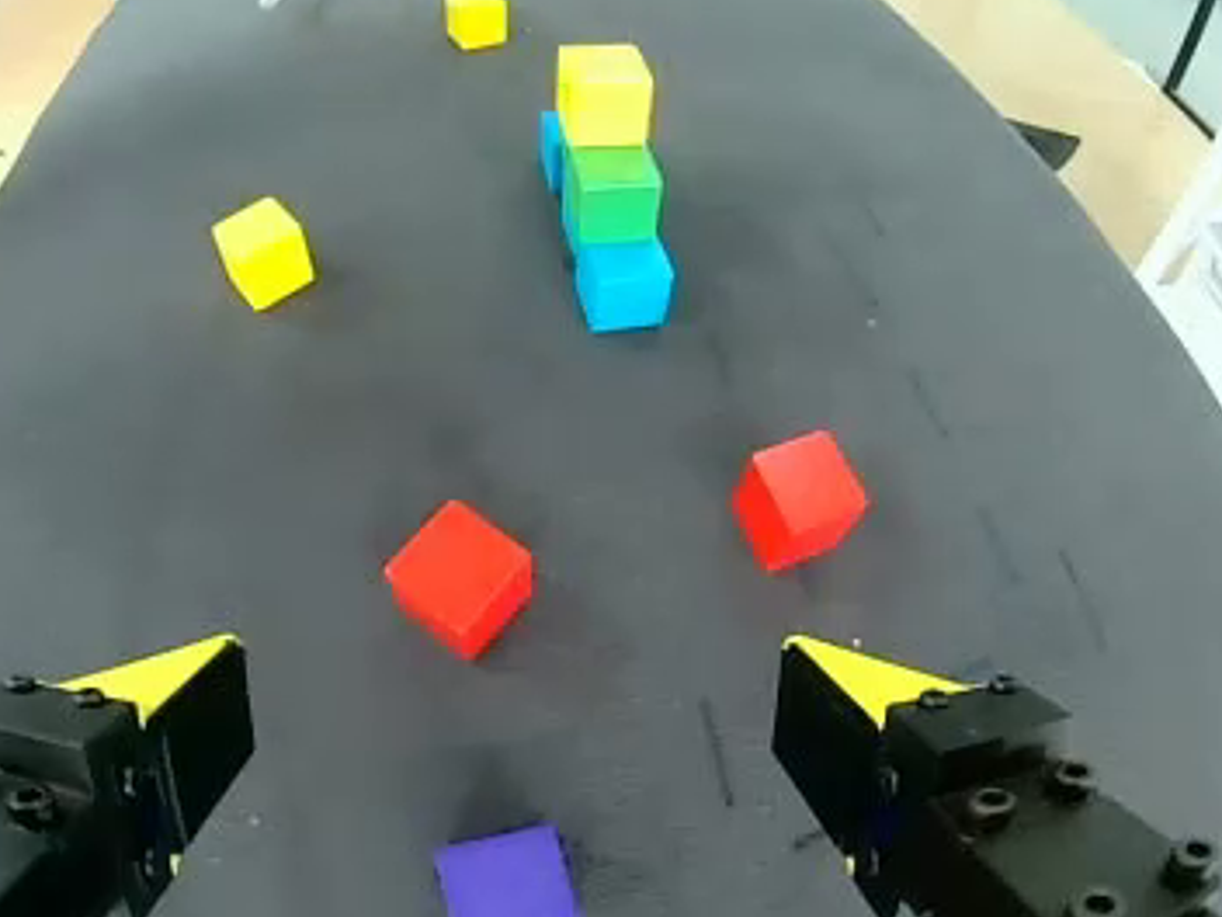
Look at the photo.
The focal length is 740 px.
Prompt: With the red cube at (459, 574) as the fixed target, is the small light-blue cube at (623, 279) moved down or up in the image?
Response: down

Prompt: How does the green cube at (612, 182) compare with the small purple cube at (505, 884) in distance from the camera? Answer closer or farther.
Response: farther

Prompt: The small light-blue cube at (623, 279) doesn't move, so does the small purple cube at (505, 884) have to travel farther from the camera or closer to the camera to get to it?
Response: farther

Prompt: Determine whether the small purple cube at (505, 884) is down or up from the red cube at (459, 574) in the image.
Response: down

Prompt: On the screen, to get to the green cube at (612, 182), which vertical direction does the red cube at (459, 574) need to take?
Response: up

